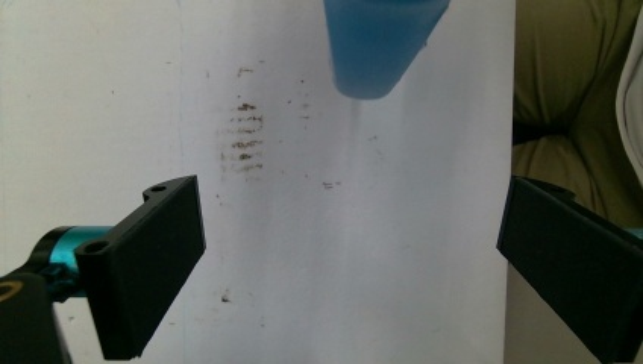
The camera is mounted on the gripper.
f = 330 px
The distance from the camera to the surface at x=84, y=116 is 311 millimetres.
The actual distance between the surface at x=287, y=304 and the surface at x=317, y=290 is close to 31 millimetres.
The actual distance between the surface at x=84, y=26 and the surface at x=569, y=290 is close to 404 millimetres.
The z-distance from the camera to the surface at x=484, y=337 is 297 millimetres.
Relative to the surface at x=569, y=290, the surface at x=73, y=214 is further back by 239 millimetres.
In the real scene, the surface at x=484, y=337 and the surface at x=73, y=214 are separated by 403 millimetres, point to point.
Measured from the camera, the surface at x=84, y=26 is 309 millimetres away.
